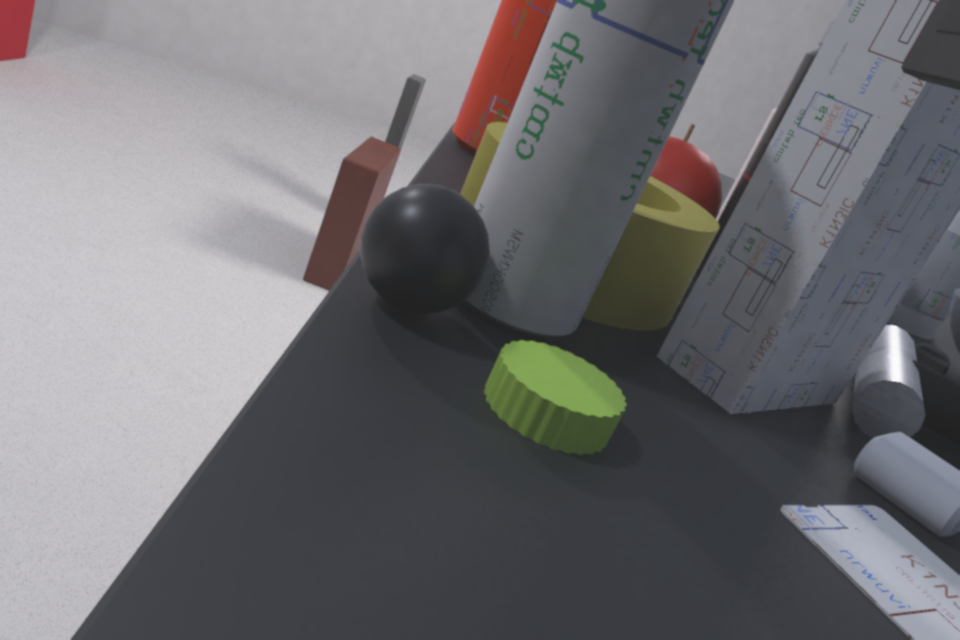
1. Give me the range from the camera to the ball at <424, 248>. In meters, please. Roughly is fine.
0.26 m.
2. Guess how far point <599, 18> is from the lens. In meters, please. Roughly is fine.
0.26 m.
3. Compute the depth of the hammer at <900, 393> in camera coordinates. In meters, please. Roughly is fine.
0.34 m.
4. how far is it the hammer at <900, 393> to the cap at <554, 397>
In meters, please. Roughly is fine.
0.18 m.
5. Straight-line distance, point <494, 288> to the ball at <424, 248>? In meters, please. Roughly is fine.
0.04 m.
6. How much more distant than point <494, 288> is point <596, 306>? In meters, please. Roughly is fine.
0.05 m.
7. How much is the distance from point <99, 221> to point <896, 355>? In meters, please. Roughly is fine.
1.80 m.
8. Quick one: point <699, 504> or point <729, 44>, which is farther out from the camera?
Point <729, 44>.
